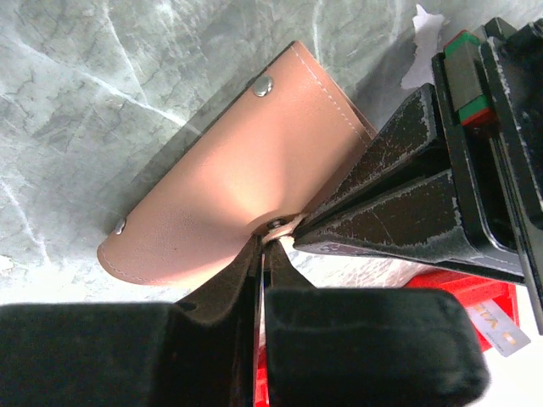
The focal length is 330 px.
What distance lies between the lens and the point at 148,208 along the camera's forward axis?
0.394ft

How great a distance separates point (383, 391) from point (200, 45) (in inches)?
3.59

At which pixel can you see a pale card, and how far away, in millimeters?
(498, 326), 316 millimeters

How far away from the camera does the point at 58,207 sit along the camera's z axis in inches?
4.49

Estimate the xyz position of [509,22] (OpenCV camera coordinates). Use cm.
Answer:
(8.8, -6.8, 12.6)

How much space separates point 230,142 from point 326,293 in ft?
0.267

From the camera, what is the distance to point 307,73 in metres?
0.100

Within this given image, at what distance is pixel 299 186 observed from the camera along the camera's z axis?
130 millimetres

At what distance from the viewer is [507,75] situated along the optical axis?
3.01 inches

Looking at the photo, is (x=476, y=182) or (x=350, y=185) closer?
(x=476, y=182)

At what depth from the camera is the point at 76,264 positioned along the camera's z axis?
139 millimetres

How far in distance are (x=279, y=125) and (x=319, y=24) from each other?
32 millimetres

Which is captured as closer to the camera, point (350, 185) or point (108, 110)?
point (108, 110)

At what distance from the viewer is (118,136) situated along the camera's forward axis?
0.103m

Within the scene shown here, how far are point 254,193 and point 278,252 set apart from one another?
0.93 inches

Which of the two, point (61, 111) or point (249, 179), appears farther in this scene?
point (249, 179)

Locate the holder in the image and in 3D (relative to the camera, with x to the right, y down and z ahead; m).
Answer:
(229,170), at (-0.017, -0.011, 0.115)

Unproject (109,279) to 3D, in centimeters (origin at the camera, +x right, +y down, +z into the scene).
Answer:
(-7.9, 3.7, 15.5)

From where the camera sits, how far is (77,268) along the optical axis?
0.463 feet
